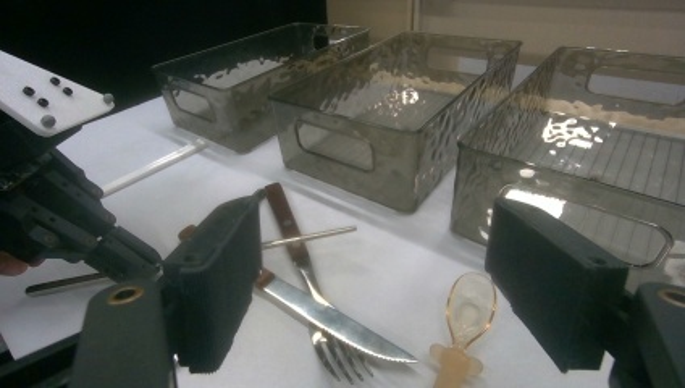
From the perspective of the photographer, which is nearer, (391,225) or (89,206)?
(89,206)

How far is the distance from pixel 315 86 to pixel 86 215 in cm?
23.6

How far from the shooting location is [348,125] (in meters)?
0.27

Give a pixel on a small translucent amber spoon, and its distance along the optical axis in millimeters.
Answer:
(467, 311), 217 millimeters

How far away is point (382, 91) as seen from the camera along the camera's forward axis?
47.6cm

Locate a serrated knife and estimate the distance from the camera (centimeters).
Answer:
[331,319], 21.3 centimeters

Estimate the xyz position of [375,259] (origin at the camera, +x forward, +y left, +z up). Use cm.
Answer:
(25.7, -2.5, -4.8)

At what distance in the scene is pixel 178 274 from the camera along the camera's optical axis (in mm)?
65

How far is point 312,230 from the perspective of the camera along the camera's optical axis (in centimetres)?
28.6

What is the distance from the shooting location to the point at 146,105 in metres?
0.53

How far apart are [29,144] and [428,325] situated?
0.834 feet

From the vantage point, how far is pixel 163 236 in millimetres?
294

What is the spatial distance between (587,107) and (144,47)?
26.83 inches

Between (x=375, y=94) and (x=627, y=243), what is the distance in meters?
0.32

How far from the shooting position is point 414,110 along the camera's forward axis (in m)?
0.45

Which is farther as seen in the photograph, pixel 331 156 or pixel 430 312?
pixel 331 156

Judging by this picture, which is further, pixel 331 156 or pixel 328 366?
pixel 331 156

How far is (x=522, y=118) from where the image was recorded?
339 mm

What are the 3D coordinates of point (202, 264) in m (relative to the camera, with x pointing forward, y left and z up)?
(0.066, 0.026, -0.013)
